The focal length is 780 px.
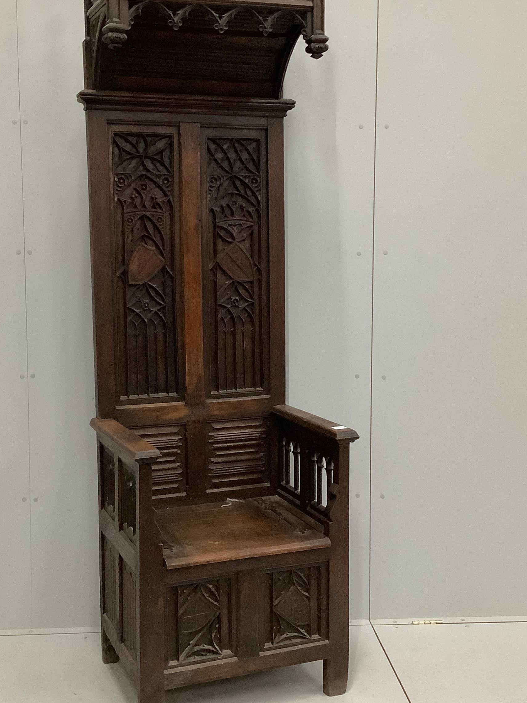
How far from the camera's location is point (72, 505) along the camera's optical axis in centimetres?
307

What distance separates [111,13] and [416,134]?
1.38m

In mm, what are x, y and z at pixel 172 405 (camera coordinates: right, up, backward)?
(-332, -196, -2838)

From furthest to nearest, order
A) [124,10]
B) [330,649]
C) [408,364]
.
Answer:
[408,364]
[330,649]
[124,10]

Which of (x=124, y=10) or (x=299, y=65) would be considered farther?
(x=299, y=65)

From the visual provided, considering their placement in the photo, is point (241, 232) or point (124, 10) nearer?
point (124, 10)

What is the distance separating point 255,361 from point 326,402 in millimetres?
389

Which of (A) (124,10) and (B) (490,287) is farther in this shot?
(B) (490,287)

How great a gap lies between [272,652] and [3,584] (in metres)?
1.16

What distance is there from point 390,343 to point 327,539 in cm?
92

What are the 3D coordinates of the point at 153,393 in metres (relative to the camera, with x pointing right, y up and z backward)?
(-0.40, -0.15, -2.85)

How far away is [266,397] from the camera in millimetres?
2964

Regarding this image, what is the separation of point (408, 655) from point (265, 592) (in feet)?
2.49

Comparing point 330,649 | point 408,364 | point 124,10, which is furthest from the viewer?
point 408,364

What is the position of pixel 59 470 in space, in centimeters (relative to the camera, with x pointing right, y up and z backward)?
(-80, -47, -305)

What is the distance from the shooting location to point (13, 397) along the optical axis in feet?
9.83

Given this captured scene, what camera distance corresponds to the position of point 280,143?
2.87 metres

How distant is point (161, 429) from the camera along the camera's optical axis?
2.84m

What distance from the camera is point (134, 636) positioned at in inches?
97.7

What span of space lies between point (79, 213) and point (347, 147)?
108cm

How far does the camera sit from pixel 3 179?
291cm

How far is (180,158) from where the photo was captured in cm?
277

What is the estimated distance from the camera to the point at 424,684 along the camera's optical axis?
2.73 meters
